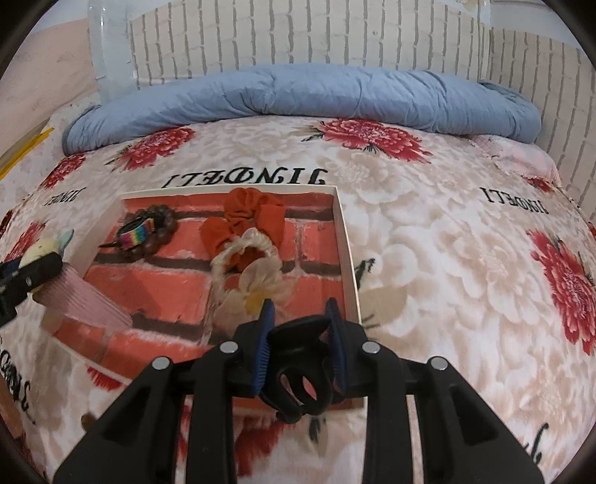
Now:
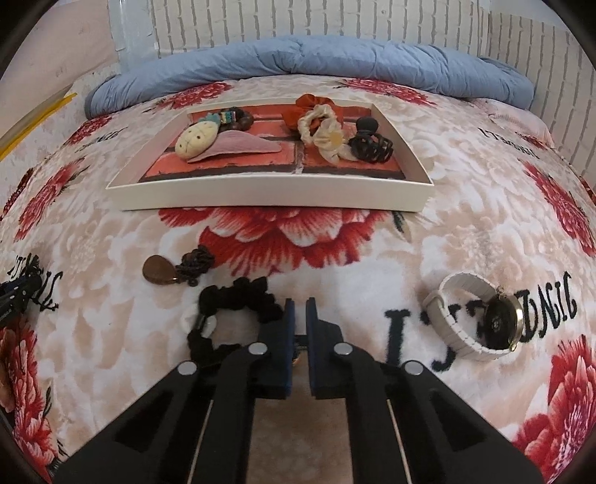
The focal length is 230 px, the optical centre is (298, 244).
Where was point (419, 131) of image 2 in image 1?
[398, 225]
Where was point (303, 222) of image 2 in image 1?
hidden
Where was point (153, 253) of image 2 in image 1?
[86, 409]
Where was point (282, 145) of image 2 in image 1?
[198, 281]
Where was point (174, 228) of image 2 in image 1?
[96, 387]
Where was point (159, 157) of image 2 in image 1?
[88, 269]
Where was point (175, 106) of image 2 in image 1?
[130, 165]
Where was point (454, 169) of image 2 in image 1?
[432, 309]
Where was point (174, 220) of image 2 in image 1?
[96, 379]
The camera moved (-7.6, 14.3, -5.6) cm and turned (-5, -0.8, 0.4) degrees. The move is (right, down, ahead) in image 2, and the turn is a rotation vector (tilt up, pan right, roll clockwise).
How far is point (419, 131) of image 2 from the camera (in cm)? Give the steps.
In image 1: (398, 225)
Lens distortion: too large to triangulate
Depth by eye: about 31.4 cm
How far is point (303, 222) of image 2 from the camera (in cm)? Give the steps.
In image 1: hidden, so can't triangulate
Depth by eye: about 19.1 cm
